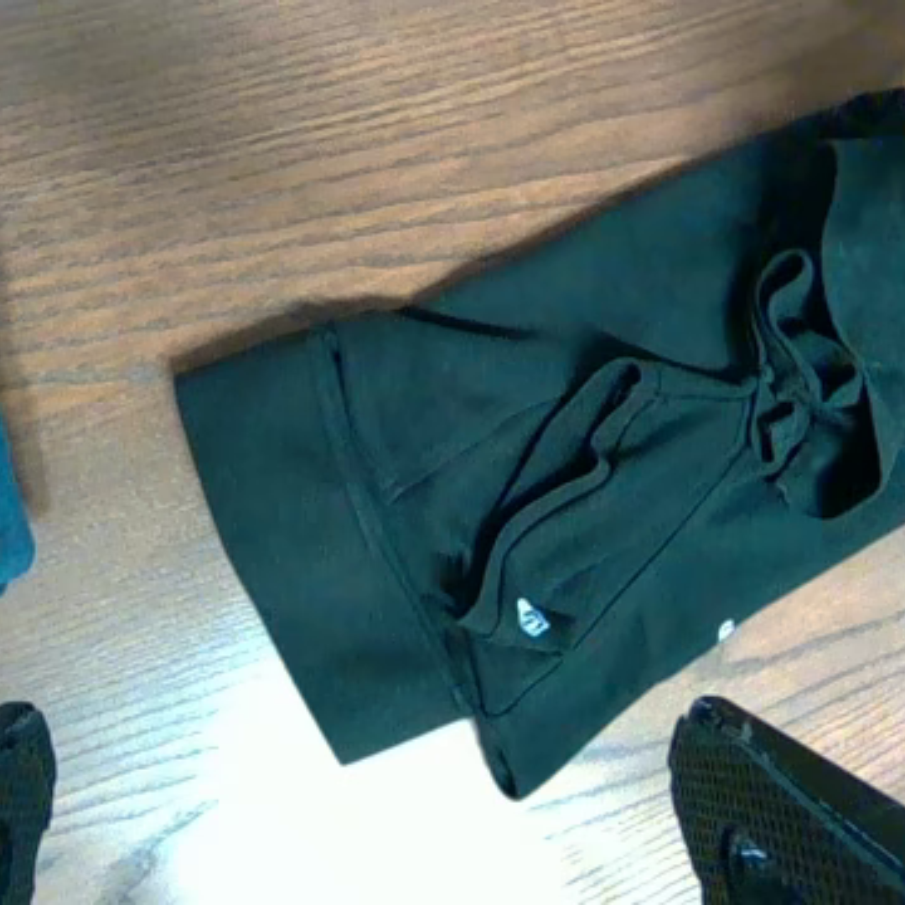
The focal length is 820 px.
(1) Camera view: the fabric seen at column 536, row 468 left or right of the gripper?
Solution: right
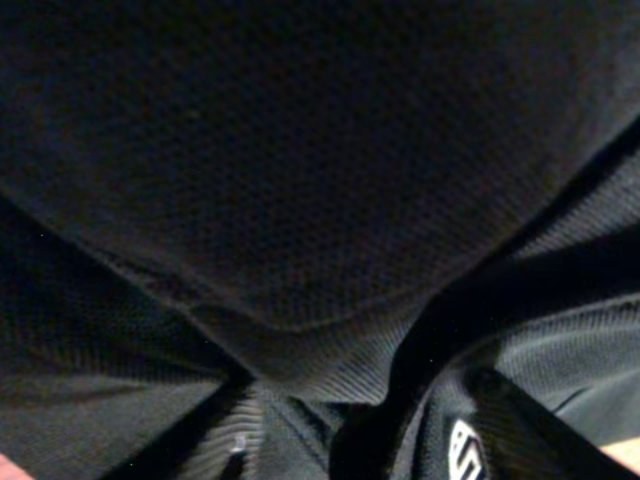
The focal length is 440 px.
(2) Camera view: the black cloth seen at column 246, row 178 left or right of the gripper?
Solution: left
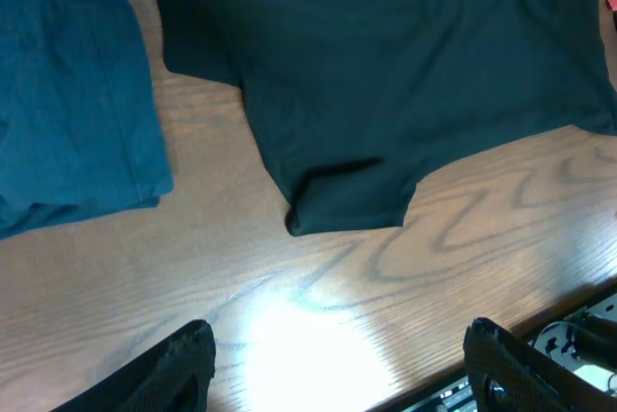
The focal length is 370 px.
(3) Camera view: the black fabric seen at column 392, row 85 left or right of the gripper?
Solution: right
